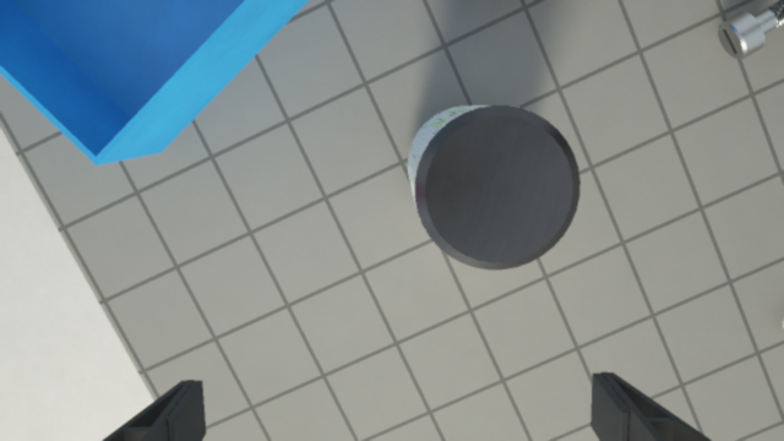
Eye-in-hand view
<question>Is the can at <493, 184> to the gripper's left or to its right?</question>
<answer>right</answer>
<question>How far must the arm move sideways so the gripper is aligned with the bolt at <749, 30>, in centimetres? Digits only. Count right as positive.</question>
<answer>+18.5</answer>
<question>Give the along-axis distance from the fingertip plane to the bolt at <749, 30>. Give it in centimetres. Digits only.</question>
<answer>20.9</answer>
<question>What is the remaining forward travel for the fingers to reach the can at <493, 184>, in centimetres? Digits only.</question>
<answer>10.9</answer>
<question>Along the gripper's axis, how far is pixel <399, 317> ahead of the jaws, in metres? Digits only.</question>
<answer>0.231</answer>
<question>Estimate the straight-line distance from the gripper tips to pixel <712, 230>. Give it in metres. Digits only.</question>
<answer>0.297</answer>
